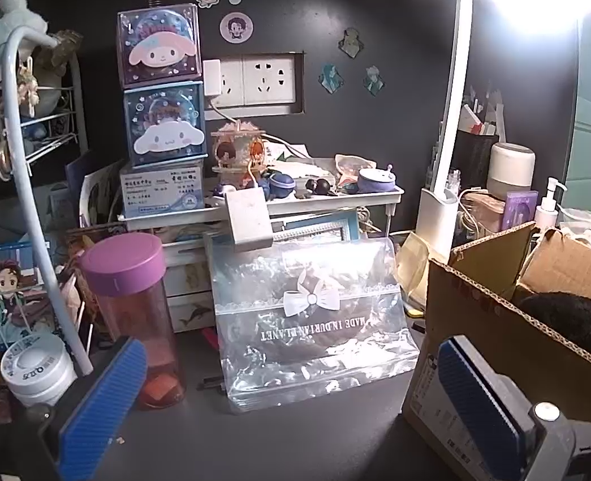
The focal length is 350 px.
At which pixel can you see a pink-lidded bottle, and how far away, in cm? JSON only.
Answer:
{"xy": [133, 319], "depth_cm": 25.5}

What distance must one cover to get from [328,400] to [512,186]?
0.483 meters

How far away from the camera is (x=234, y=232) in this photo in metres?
0.332

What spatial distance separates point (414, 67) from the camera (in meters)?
0.547

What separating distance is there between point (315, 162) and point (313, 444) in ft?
1.217

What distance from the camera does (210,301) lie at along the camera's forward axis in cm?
41.0

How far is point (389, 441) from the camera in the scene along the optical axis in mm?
273

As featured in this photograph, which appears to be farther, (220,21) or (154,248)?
(220,21)

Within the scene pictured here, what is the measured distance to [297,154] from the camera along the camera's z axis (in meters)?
0.519

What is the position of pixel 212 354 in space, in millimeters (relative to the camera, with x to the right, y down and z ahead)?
(-97, 134, 384)

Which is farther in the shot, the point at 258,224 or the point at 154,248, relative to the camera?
the point at 258,224

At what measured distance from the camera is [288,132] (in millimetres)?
535

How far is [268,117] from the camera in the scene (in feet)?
1.692

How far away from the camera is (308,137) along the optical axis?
548mm

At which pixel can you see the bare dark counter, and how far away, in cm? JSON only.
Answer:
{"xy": [294, 477], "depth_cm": 24.3}

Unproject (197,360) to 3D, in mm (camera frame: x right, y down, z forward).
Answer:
(-113, 139, 373)

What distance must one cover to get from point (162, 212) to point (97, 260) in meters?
0.134

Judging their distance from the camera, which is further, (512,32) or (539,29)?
(512,32)

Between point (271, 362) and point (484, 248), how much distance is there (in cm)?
23.1

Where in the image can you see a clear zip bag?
[311,324]
